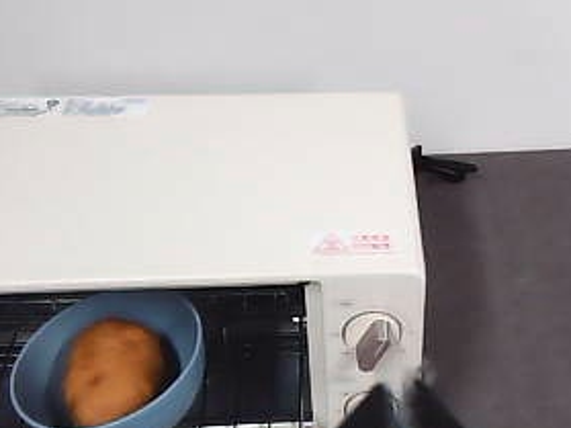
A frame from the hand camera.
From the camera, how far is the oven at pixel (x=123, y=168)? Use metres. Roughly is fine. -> 0.64 metres
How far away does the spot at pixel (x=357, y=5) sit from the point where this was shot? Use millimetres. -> 877 millimetres
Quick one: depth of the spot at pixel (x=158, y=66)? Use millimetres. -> 921 millimetres
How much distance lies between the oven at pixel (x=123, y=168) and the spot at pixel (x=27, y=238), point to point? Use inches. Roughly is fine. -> 3 inches
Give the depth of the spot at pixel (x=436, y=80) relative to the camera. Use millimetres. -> 934 millimetres
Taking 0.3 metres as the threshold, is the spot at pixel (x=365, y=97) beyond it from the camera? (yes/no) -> yes
